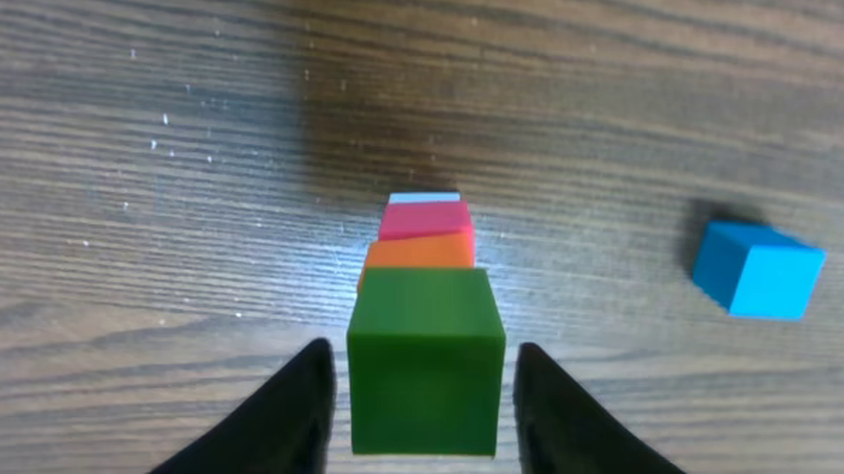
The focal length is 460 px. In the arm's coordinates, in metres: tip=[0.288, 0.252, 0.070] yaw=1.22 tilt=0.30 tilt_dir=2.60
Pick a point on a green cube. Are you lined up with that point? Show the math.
Green cube: pixel (425, 381)
Spot straight below the gripper: (424, 361)
Offset right in the image ≈ 0.001 m
Offset up in the image ≈ 0.006 m (measured parallel to the ground, though from here the point appears below the landing spot)
Image right, in the arm's axes = (cos(yaw), sin(yaw)) = (cos(1.22), sin(1.22)) = (0.344, 0.939)
Image up, in the arm's axes = (-sin(yaw), cos(yaw)) = (-0.939, 0.344)
Move = offset right × image right + offset up × image up = 0.001 × (0.344, 0.939) + 0.006 × (-0.939, 0.344) = (-0.005, 0.003) m
New position = tip + move = (0.288, 0.252) + (-0.005, 0.003) = (0.283, 0.255) m
Length of the move = √((-0.005)² + 0.003²) = 0.006 m
Lined up (within 0.02 m)? 0.006 < 0.02, so yes
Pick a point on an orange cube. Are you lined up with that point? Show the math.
Orange cube: pixel (419, 253)
Spot straight below the gripper: (424, 361)
Offset right in the image ≈ -0.001 m
Offset up in the image ≈ 0.017 m
Image right, in the arm's axes = (cos(yaw), sin(yaw)) = (cos(1.22), sin(1.22)) = (0.344, 0.939)
Image up, in the arm's axes = (-sin(yaw), cos(yaw)) = (-0.939, 0.344)
Move = offset right × image right + offset up × image up = -0.001 × (0.344, 0.939) + 0.017 × (-0.939, 0.344) = (-0.016, 0.005) m
New position = tip + move = (0.288, 0.252) + (-0.016, 0.005) = (0.272, 0.257) m
Length of the move = √((-0.016)² + 0.005²) = 0.017 m
Lined up (within 0.02 m)? 0.017 < 0.02, so yes
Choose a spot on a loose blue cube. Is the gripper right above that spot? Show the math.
Loose blue cube: pixel (760, 268)
Spot straight below the gripper: (424, 361)
Offset right in the image ≈ 0.113 m
Offset up in the image ≈ -0.007 m (measured parallel to the ground, though from here the point appears above the landing spot)
Image right, in the arm's axes = (cos(yaw), sin(yaw)) = (cos(1.22), sin(1.22)) = (0.344, 0.939)
Image up, in the arm's axes = (-sin(yaw), cos(yaw)) = (-0.939, 0.344)
Move = offset right × image right + offset up × image up = 0.113 × (0.344, 0.939) + (-0.007) × (-0.939, 0.344) = (0.045, 0.104) m
New position = tip + move = (0.288, 0.252) + (0.045, 0.104) = (0.333, 0.356) m
Length of the move = √(0.045² + 0.104²) = 0.113 m
Lined up (within 0.02 m)? 0.113 ≥ 0.02, so no
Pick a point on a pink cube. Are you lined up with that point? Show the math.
Pink cube: pixel (425, 220)
Spot straight below the gripper: (424, 361)
Offset right in the image ≈ 0.000 m
Offset up in the image ≈ 0.019 m
Image right, in the arm's axes = (cos(yaw), sin(yaw)) = (cos(1.22), sin(1.22)) = (0.344, 0.939)
Image up, in the arm's axes = (-sin(yaw), cos(yaw)) = (-0.939, 0.344)
Move = offset right × image right + offset up × image up = 0.000 × (0.344, 0.939) + 0.019 × (-0.939, 0.344) = (-0.018, 0.007) m
New position = tip + move = (0.288, 0.252) + (-0.018, 0.007) = (0.270, 0.259) m
Length of the move = √((-0.018)² + 0.007²) = 0.019 m
Lined up (within 0.02 m)? 0.019 < 0.02, so yes
